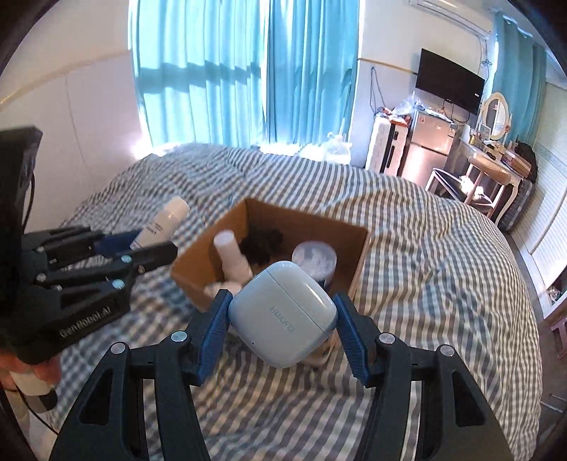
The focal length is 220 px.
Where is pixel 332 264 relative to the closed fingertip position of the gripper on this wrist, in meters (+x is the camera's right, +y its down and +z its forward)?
(0.064, -0.002, 0.153)

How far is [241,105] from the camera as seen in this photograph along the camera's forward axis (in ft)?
5.314

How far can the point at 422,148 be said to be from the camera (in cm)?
150.0

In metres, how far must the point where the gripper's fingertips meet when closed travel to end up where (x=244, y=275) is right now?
0.233

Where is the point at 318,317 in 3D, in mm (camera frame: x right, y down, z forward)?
(17, 39, 101)

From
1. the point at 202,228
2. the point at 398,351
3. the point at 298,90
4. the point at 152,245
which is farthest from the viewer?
the point at 298,90

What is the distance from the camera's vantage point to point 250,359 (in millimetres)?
276

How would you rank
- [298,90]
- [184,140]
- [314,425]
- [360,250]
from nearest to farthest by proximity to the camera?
[314,425] < [360,250] < [184,140] < [298,90]

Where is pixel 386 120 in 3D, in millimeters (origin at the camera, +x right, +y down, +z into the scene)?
(857, -978, 1471)

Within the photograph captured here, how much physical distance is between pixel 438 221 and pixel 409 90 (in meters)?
1.849

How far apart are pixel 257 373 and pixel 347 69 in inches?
95.15

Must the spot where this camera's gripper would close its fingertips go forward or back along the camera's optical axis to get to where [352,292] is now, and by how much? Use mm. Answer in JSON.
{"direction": "forward", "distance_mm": 118}

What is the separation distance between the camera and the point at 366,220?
468 mm

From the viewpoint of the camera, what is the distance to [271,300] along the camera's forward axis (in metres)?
0.103

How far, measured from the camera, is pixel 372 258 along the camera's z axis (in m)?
0.392

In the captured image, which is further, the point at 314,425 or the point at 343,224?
the point at 343,224

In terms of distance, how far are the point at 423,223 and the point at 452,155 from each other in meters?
1.887

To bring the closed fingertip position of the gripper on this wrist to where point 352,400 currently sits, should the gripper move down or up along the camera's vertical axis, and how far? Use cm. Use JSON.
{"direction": "down", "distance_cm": 15.5}

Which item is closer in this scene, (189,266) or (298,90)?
(189,266)

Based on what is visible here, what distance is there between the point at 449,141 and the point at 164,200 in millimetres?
2105

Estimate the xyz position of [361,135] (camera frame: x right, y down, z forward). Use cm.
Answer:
(81.1, -106.0, 197.3)

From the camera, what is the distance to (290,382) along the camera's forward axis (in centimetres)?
25.6

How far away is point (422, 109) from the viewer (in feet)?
4.489

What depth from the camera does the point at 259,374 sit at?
0.862 feet

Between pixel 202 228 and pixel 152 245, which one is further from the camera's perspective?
pixel 202 228

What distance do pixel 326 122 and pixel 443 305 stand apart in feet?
7.476

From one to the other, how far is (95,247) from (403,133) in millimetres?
1953
